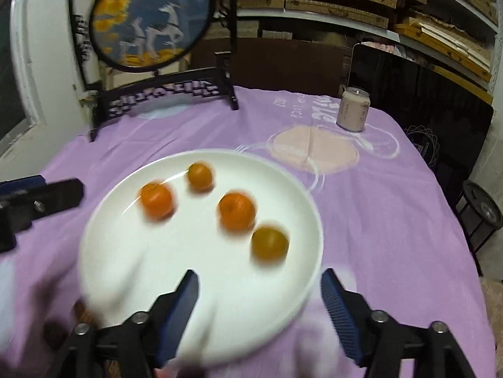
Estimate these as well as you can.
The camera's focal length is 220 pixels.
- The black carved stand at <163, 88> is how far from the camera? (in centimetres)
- ~45.7 cm.
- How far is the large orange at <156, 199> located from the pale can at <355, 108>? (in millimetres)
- ~409 mm.
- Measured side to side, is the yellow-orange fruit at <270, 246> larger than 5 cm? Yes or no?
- No.
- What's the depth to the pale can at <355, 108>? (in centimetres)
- ~39.5 cm.
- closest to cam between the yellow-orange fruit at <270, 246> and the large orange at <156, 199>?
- The yellow-orange fruit.
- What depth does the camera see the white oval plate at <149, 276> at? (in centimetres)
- ~19.7 cm.
